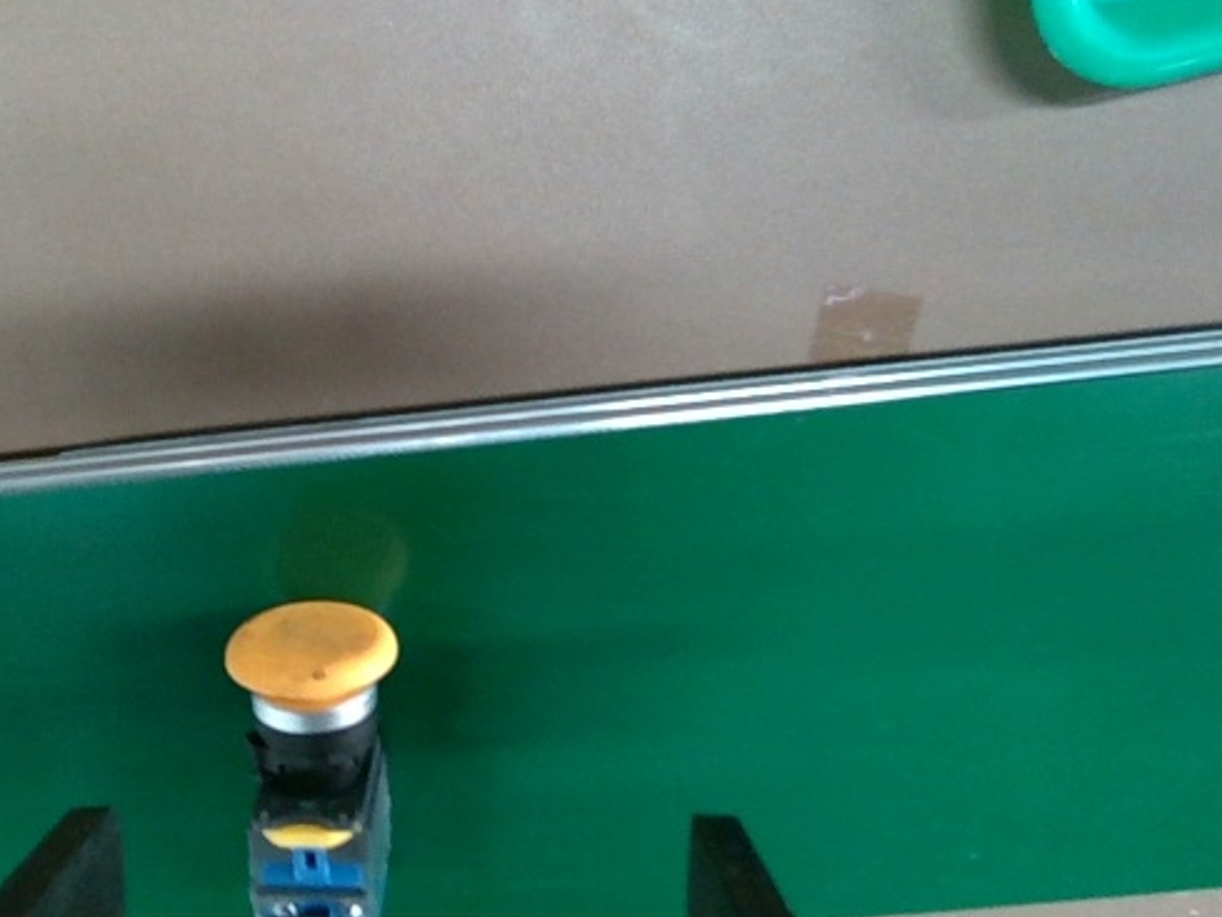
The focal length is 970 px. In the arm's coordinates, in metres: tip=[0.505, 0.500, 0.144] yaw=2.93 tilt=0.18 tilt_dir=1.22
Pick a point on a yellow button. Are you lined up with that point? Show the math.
Yellow button: at (308, 653)
Spot straight below the gripper: (439, 633)
Error right in the image ≈ -0.029 m
Error up in the image ≈ 0.005 m (measured in the arm's xy plane; from this camera angle, the point appears below the landing spot)
Image right, in the arm's axes = (cos(yaw), sin(yaw)) = (cos(2.93), sin(2.93)) = (-0.978, 0.210)
Image up, in the arm's axes = (-sin(yaw), cos(yaw)) = (-0.210, -0.978)
Move = error right · image right + error up · image up = -0.029 · (-0.978, 0.210) + 0.005 · (-0.210, -0.978) = (0.027, -0.011) m
Goal = tip + move = (0.505, 0.500) + (0.027, -0.011) = (0.532, 0.489) m
Length of the move = √(0.027² + (-0.011)²) = 0.029 m
Lined up (within 0.02 m)? 0.029 ≥ 0.02, so no
